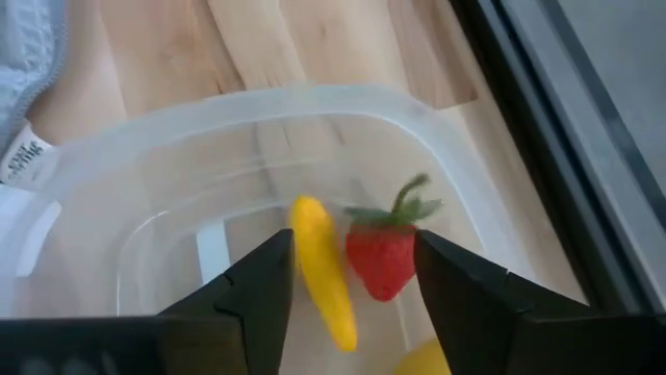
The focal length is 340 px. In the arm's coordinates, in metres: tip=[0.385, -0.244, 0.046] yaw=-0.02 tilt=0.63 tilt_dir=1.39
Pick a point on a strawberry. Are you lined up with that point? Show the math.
Strawberry: at (382, 230)
Where the gripper would land, going straight down: (346, 252)
Gap right in the image ≈ 0.014 m
Gap up in the image ≈ 0.008 m
Image right, in the arm's axes = (cos(yaw), sin(yaw)) = (cos(-0.02), sin(-0.02)) = (1.000, -0.020)
Image up, in the arm's axes = (-sin(yaw), cos(yaw)) = (0.020, 1.000)
Move = gap right · image right + gap up · image up = 0.014 · (1.000, -0.020) + 0.008 · (0.020, 1.000) = (0.014, 0.008) m
New position = tip + move = (0.385, -0.244) + (0.014, 0.008) = (0.399, -0.236) m
Distance to move = √(0.014² + 0.008²) = 0.016 m
Lined up (within 0.02 m)? 0.016 < 0.02, so yes
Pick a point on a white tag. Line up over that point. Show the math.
White tag: at (17, 198)
Where the gripper would land, going straight down: (346, 252)
Gap right in the image ≈ -0.136 m
Gap up in the image ≈ 0.021 m
Image right, in the arm's axes = (cos(yaw), sin(yaw)) = (cos(-0.02), sin(-0.02)) = (1.000, -0.020)
Image up, in the arm's axes = (-sin(yaw), cos(yaw)) = (0.020, 1.000)
Move = gap right · image right + gap up · image up = -0.136 · (1.000, -0.020) + 0.021 · (0.020, 1.000) = (-0.136, 0.024) m
New position = tip + move = (0.385, -0.244) + (-0.136, 0.024) = (0.249, -0.220) m
Distance to move = √((-0.136)² + 0.024²) = 0.138 m
Lined up before moving (within 0.02 m)? 0.138 ≥ 0.02, so no
